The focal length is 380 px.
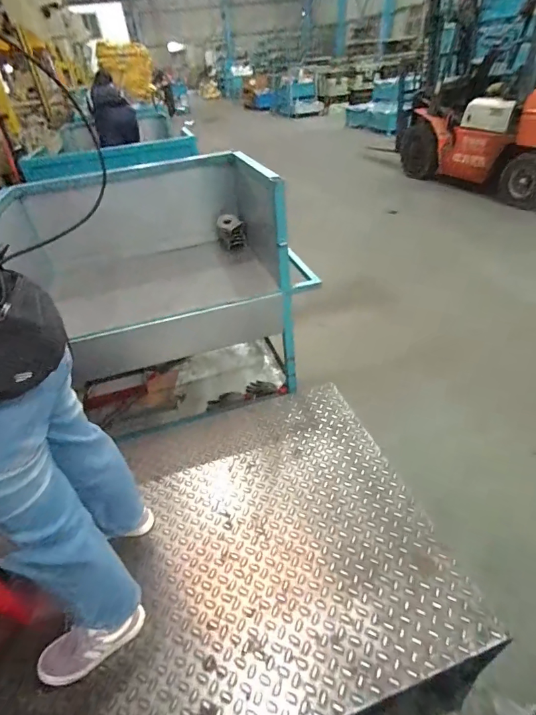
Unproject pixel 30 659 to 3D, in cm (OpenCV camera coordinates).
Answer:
(-60.4, 76.9, 97.1)

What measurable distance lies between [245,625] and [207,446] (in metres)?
0.610

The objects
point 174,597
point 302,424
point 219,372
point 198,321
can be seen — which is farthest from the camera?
point 219,372

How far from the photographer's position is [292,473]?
1.329m

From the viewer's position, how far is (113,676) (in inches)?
36.26

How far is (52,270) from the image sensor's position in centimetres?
184.4

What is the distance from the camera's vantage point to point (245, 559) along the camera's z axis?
3.659 ft

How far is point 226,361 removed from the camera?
2050 mm

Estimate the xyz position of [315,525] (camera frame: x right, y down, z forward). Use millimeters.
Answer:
(147, 519, 1179)

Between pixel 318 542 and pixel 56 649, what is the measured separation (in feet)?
2.335

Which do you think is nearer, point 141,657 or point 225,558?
point 141,657

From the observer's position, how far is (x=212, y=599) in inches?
40.95

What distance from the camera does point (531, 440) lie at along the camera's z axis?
1345 mm

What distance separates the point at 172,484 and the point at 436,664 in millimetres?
893

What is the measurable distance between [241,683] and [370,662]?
1.012 feet

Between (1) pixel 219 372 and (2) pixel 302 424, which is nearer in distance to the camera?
(2) pixel 302 424

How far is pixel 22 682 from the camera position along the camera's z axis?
0.934 m

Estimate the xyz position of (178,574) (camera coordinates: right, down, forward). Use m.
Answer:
(-0.258, 0.624, 1.096)

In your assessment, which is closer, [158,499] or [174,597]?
[174,597]

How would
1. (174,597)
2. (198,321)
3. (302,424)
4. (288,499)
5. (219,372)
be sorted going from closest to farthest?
(174,597)
(288,499)
(302,424)
(198,321)
(219,372)

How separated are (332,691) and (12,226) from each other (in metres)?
1.738

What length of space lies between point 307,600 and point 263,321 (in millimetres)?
1166

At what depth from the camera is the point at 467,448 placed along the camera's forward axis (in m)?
1.566
